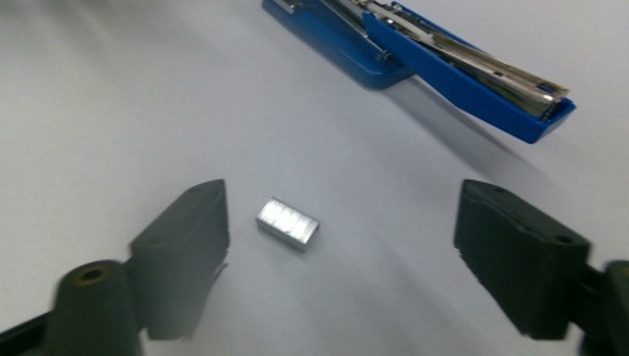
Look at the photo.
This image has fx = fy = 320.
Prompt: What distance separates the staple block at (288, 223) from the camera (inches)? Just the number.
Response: 5.4

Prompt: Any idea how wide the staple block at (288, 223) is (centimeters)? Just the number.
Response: 1.4

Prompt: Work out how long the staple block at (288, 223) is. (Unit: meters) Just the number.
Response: 0.025

